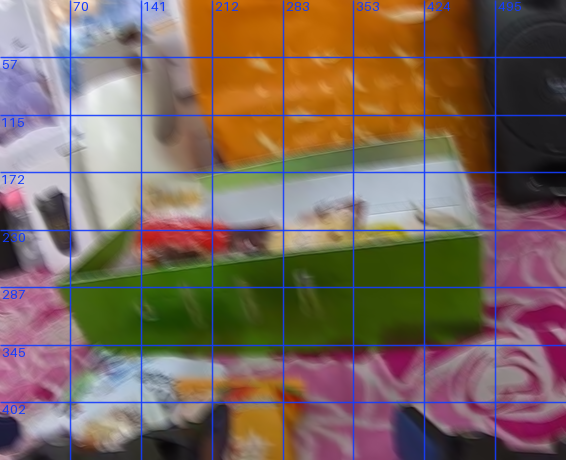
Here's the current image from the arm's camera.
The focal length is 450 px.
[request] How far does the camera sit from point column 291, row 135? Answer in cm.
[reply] 44.9
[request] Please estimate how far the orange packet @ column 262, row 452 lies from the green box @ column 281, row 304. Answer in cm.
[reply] 9.0
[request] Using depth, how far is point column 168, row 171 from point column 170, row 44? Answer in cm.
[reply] 17.1
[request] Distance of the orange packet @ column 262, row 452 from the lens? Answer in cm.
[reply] 17.4
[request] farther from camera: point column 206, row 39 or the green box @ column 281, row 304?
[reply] point column 206, row 39
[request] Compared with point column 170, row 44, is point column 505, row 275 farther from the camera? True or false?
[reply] false
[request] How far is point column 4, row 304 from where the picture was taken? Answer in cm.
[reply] 46.1
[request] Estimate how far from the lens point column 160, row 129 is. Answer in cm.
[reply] 42.8
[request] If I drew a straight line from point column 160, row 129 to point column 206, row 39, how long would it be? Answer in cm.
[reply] 9.8
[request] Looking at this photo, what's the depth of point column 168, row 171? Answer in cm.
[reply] 47.0
